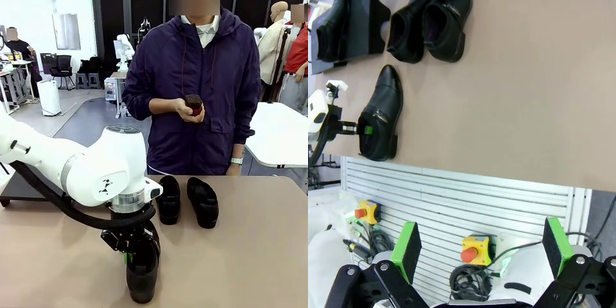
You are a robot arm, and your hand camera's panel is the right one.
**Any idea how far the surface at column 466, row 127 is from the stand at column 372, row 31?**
43.1 cm.

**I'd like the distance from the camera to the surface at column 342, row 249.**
105.9 cm.

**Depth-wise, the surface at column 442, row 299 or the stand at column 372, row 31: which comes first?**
The stand at column 372, row 31.

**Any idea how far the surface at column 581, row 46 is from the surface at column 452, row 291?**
79.7 cm.

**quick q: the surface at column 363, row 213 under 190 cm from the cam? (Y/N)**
Y.

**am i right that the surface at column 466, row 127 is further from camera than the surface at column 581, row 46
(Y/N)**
Y.

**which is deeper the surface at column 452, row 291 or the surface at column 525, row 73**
The surface at column 452, row 291.

